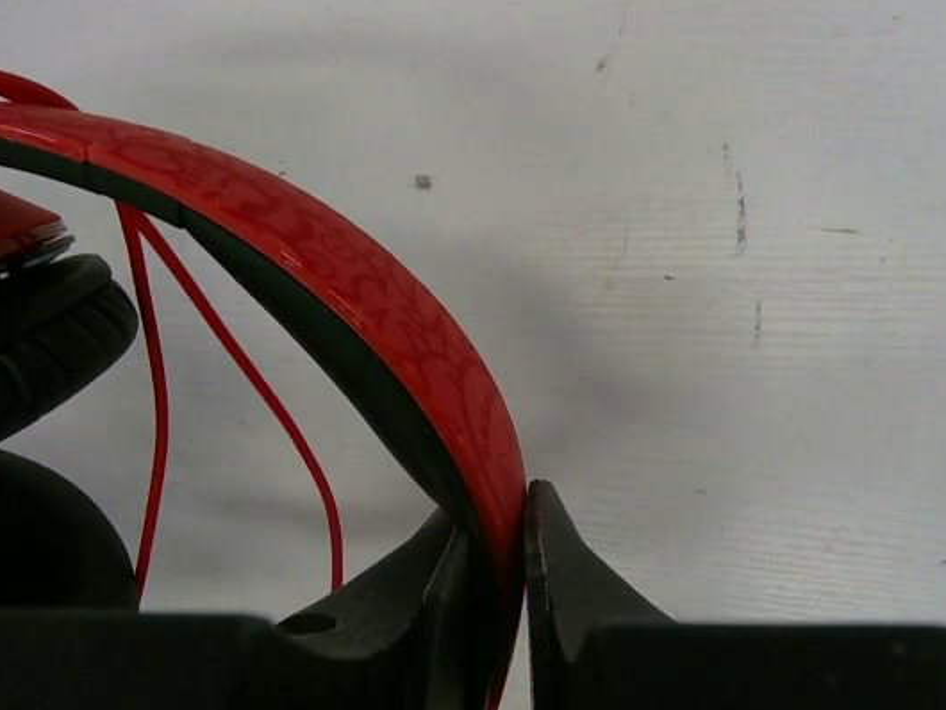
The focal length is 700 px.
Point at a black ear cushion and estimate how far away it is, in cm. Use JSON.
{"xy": [18, 382], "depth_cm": 12.1}
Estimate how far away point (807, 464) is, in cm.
24.1
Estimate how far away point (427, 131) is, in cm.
24.8
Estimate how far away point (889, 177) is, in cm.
22.3
